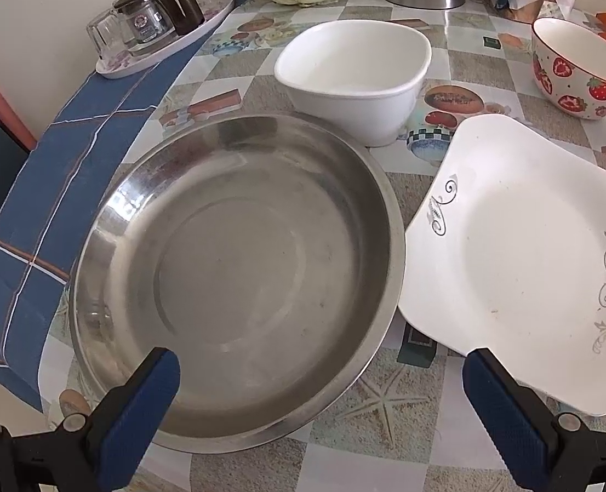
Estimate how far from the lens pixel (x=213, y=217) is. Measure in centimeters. 24.5 cm.
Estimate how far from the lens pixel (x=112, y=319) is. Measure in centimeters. 21.8 cm.
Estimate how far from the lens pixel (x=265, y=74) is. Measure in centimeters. 32.1 cm.
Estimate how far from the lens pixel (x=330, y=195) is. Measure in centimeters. 23.1 cm.
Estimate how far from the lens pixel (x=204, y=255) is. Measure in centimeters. 23.1 cm.
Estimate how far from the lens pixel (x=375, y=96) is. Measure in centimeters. 18.5 cm.
